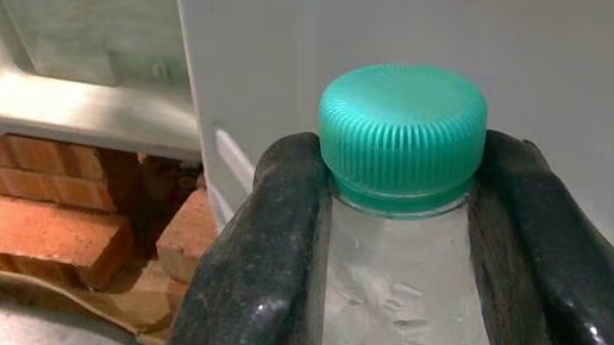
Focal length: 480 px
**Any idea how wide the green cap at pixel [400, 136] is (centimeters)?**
roughly 2.8cm

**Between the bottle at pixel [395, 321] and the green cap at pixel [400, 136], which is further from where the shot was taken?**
the bottle

